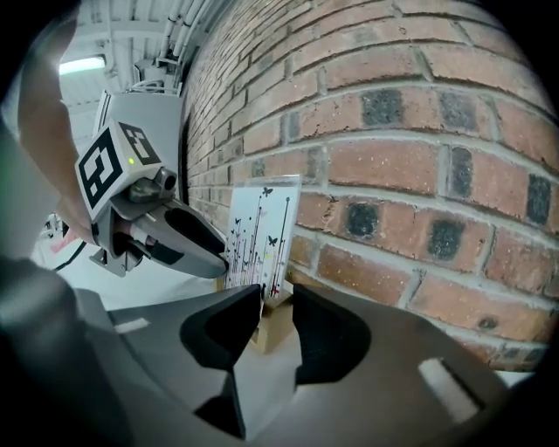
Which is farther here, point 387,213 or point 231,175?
point 231,175

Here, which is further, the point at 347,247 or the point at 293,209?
the point at 347,247

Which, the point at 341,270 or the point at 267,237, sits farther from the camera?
the point at 341,270

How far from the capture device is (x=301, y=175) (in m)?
0.165

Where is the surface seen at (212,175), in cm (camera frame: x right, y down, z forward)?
(-21.8, -15.6, 40.5)

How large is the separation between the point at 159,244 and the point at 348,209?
0.184 meters

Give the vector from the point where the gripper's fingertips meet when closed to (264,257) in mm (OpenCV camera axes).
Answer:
(-4, -24, -1)

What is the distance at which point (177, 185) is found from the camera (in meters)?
0.727

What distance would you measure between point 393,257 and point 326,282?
0.296 ft

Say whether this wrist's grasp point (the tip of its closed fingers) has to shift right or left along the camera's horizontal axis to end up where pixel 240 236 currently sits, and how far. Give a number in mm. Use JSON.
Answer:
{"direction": "left", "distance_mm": 28}

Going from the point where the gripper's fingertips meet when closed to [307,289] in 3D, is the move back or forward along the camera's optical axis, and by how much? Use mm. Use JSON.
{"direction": "back", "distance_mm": 19}

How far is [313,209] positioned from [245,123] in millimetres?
230

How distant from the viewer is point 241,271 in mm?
128

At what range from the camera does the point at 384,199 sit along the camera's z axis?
102 millimetres

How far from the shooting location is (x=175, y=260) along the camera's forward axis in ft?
0.331

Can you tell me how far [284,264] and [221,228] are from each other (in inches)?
14.20

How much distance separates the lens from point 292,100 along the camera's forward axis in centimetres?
14.8

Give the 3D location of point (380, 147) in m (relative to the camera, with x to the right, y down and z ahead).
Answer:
(0.097, -0.070, 0.095)

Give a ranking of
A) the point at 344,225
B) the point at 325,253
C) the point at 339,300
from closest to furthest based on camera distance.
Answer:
the point at 339,300 < the point at 344,225 < the point at 325,253

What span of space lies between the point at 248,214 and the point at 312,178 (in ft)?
0.300

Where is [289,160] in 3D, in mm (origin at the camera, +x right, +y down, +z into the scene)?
(17, -87, 174)

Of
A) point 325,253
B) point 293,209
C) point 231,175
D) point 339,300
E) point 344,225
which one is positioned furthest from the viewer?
point 231,175

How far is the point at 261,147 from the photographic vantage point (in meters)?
0.211

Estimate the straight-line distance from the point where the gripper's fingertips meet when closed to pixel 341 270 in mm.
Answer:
93

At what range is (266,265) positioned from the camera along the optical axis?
0.104m

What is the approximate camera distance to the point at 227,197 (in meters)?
0.339

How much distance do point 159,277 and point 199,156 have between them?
54.5cm
